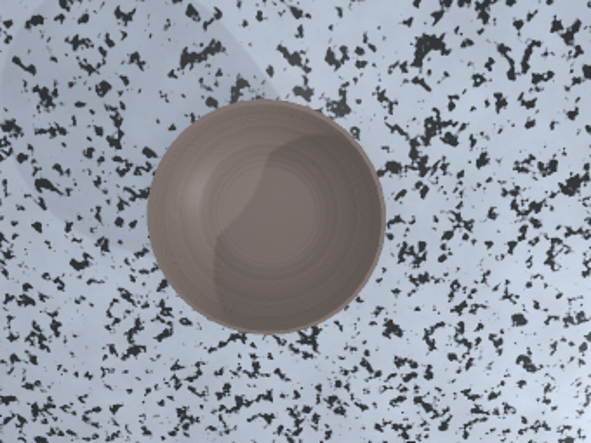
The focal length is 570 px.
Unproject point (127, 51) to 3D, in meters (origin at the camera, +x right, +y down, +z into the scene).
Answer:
(-0.112, -0.112, 0.404)

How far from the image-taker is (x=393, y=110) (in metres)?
0.411

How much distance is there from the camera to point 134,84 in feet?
1.339

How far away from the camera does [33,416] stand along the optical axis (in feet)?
1.520

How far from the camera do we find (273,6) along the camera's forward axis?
1.305 feet

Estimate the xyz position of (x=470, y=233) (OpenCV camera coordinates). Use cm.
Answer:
(12.9, 1.0, 42.9)

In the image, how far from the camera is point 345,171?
0.400 meters

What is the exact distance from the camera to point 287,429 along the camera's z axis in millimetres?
465

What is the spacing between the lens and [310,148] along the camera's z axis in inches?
15.88

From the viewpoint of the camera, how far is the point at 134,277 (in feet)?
1.434

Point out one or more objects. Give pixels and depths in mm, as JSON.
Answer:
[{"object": "bowl", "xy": [266, 216], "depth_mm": 423}]
